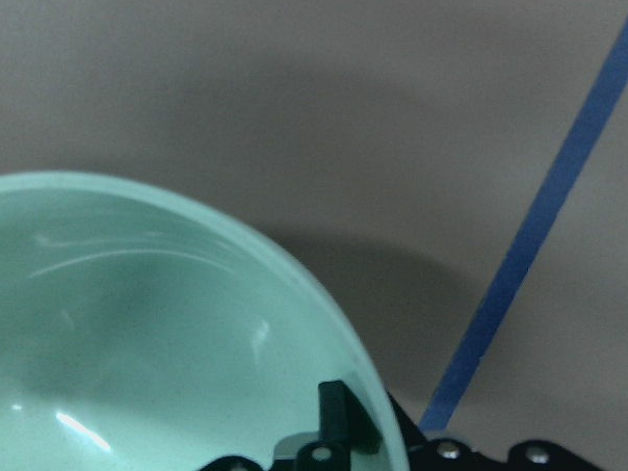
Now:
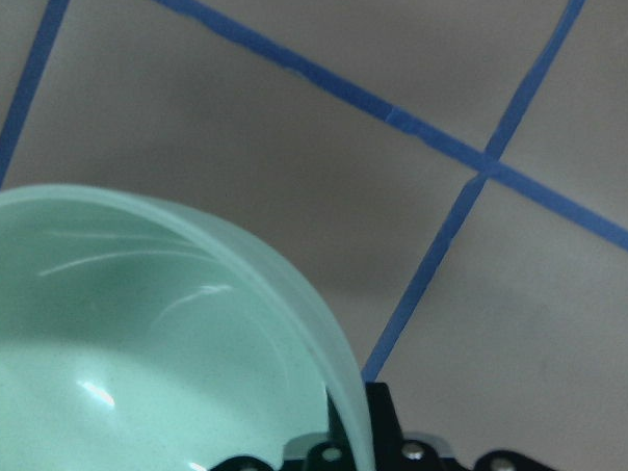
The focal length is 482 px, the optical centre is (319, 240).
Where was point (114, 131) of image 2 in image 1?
out of view
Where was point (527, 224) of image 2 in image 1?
out of view
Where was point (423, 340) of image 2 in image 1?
[604, 209]
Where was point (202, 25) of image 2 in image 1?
out of view
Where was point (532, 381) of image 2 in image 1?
out of view
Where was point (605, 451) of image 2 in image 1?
out of view
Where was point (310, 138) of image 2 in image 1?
out of view
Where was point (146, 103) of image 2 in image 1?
out of view
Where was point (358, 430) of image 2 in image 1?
on the gripper
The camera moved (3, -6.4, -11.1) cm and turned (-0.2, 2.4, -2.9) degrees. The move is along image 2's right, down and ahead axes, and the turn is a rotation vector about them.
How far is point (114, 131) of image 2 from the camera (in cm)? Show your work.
Same point in image 1: out of view, so can't triangulate
Estimated depth: about 25.9 cm
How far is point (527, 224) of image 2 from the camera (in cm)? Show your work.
Same point in image 1: out of view, so can't triangulate
Estimated depth: about 26.6 cm
